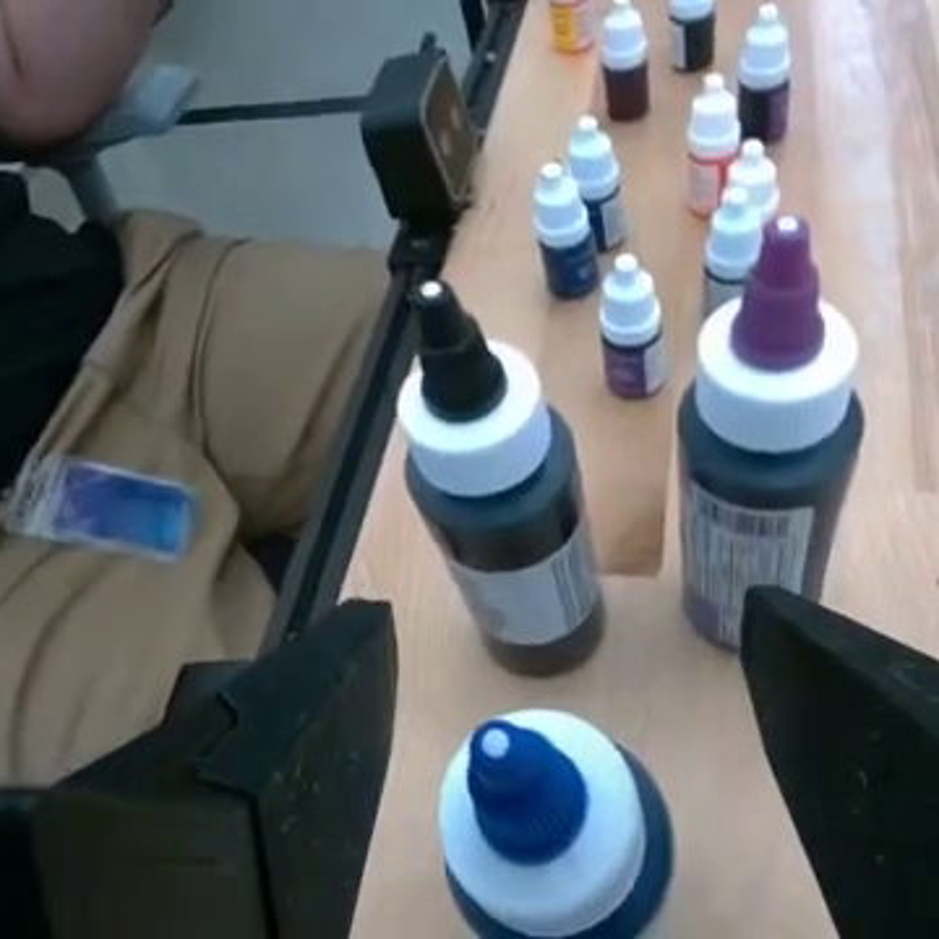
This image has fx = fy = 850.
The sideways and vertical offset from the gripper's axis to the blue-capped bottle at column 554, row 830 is zero centimetres left and two centimetres down.
